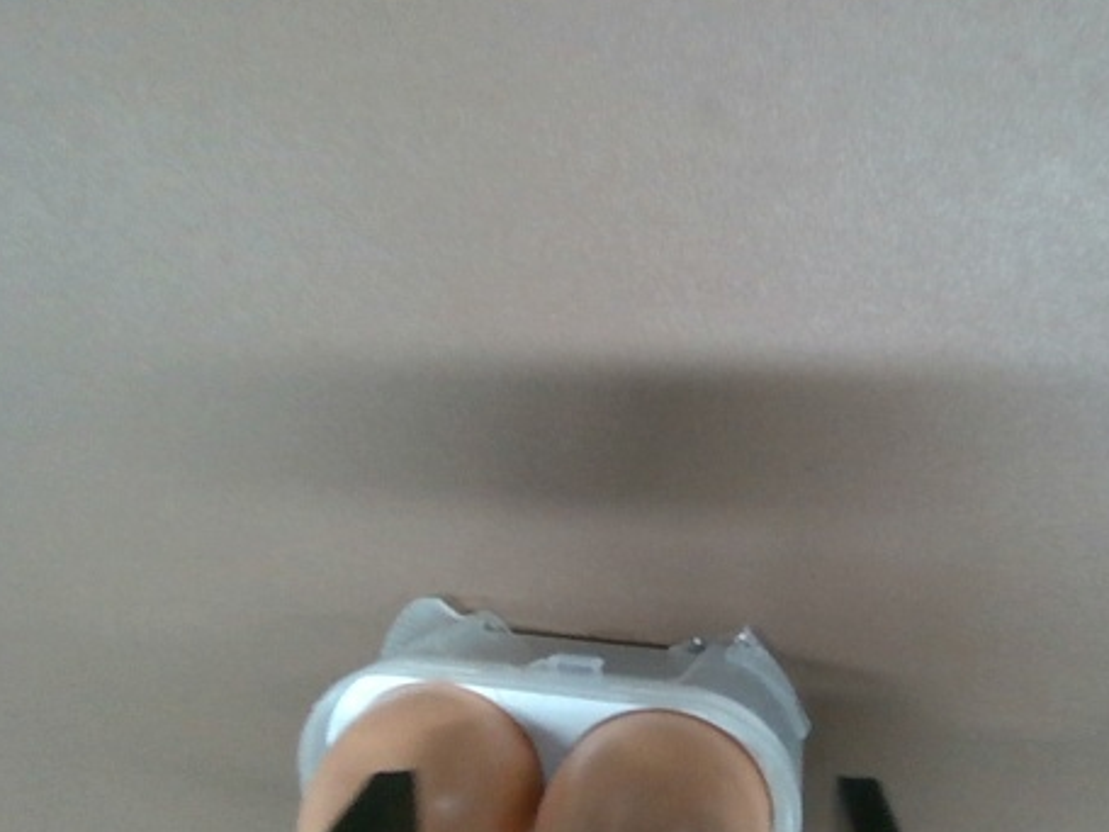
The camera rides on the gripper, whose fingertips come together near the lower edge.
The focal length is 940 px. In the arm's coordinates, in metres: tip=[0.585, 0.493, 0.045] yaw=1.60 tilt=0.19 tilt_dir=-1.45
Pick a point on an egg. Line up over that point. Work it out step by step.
Egg: pixel (463, 748)
Where the gripper would land: (632, 815)
Gap right in the picture ≈ -0.029 m
Gap up in the picture ≈ 0.013 m
Picture right, in the arm's axes = (cos(yaw), sin(yaw)) = (cos(1.60), sin(1.60)) = (-0.029, 1.000)
Picture up, in the arm's axes = (-sin(yaw), cos(yaw)) = (-1.000, -0.029)
Move = gap right · picture right + gap up · picture up = -0.029 · (-0.029, 1.000) + 0.013 · (-1.000, -0.029) = (-0.012, -0.029) m
Target = tip + move = (0.585, 0.493) + (-0.012, -0.029) = (0.573, 0.464) m
Distance to move = √((-0.012)² + (-0.029)²) = 0.031 m
Lined up already (within 0.02 m)? 0.031 ≥ 0.02, so no
